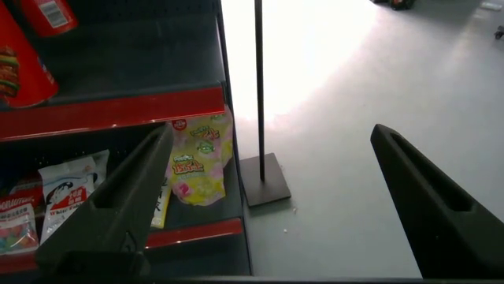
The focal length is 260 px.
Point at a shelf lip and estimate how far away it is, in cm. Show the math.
Position in the image: (41, 121)
Opposite edges: (109, 99), (112, 127)
Apparent span = √((112 − 109)² + (127 − 99)²) = 28 px
Real span ≈ 3.9 cm
Depth = focal length × real span / apparent span = 260 × 3.9 / 28 = 36.2 cm
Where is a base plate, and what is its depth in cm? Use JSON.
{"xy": [266, 192], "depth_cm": 128.0}
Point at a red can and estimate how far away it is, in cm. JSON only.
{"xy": [50, 15], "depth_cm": 40.1}
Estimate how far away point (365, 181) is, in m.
1.363
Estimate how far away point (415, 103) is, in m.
1.778
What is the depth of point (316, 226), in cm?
121.2
